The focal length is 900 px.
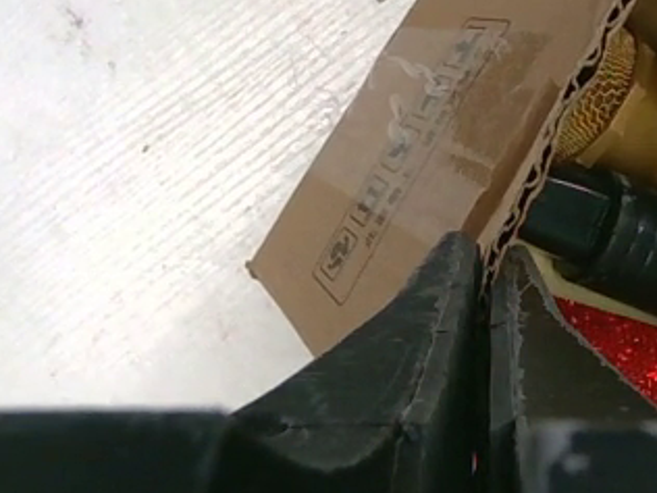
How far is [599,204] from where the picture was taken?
8.96 inches

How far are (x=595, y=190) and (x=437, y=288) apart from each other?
126 millimetres

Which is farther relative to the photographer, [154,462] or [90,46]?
[90,46]

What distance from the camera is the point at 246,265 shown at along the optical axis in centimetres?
39.0

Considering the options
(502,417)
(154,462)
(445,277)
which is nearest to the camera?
(154,462)

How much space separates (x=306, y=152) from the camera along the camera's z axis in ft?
1.265

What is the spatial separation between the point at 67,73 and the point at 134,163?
0.144 feet

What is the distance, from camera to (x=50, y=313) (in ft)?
1.299

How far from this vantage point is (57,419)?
0.122ft

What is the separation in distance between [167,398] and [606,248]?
8.99 inches

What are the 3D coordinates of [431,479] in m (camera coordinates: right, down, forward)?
(0.009, 0.020, 0.081)

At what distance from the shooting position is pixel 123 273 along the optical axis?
393 mm

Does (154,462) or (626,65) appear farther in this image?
(626,65)

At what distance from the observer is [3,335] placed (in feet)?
1.304

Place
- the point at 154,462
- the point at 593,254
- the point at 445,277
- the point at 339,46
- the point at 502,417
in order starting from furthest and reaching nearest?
the point at 339,46
the point at 593,254
the point at 445,277
the point at 502,417
the point at 154,462

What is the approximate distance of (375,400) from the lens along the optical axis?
8.3 cm

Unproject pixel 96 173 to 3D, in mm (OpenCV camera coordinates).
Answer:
(-91, -30, 388)

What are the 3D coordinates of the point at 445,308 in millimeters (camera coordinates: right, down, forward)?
(14, 7, 108)

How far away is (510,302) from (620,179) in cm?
13.4

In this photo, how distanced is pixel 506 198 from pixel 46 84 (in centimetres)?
28.6

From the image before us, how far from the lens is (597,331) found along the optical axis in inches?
9.30

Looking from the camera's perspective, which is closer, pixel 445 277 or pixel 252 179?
pixel 445 277

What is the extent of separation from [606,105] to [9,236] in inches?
10.13
